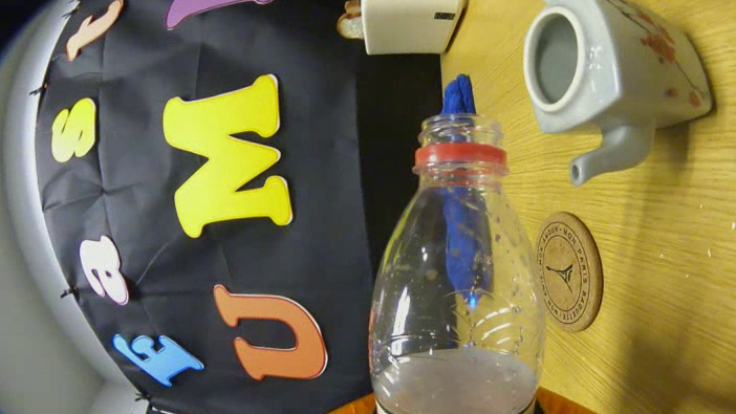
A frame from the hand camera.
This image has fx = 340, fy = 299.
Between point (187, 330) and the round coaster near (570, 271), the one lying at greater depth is point (187, 330).
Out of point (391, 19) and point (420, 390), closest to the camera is point (420, 390).
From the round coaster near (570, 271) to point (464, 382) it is 0.15 meters.
